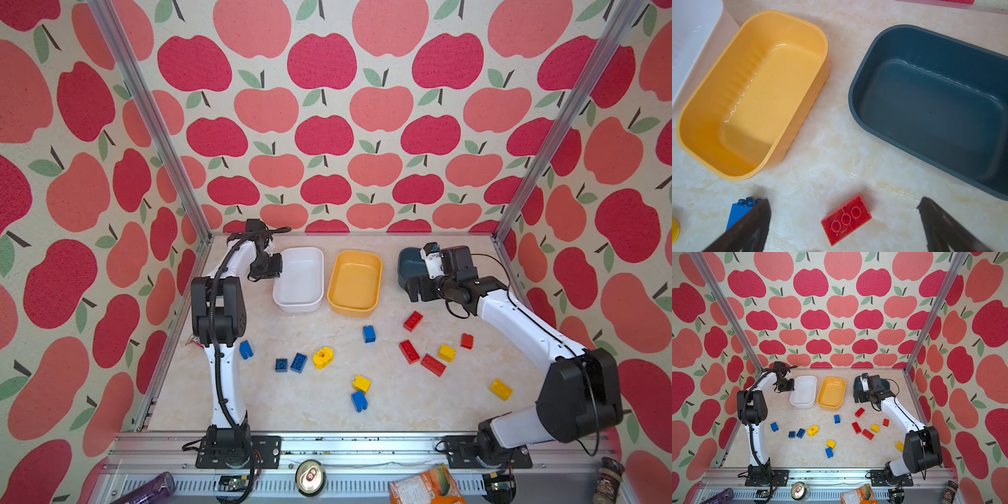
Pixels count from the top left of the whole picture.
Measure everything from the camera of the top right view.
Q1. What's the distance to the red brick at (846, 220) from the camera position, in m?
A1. ~0.217 meters

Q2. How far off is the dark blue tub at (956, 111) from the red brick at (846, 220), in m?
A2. ~0.231 meters

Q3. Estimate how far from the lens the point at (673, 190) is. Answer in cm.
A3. ~28.2 centimeters

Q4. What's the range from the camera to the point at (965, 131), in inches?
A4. ~9.2 inches

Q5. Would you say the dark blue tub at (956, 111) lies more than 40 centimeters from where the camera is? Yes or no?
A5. No

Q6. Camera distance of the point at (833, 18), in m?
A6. ~0.321 meters

